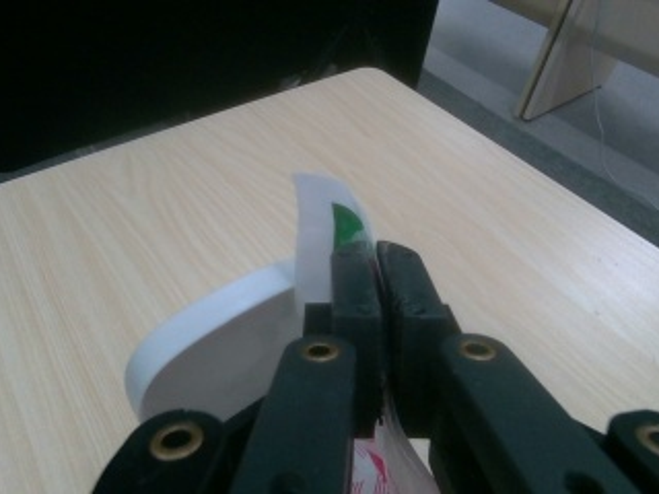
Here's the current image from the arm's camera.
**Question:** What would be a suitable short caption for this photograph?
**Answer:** A robotic gripper above a table

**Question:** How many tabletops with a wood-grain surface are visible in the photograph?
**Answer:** There is one wood-grain tabletop visible.

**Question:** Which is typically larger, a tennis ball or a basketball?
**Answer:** A basketball

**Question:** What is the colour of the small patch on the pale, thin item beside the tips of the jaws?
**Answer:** Green

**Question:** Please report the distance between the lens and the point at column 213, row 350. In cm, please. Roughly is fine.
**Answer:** about 13 centimeters

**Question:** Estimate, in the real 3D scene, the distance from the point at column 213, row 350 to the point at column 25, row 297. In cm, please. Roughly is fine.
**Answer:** about 27 centimeters

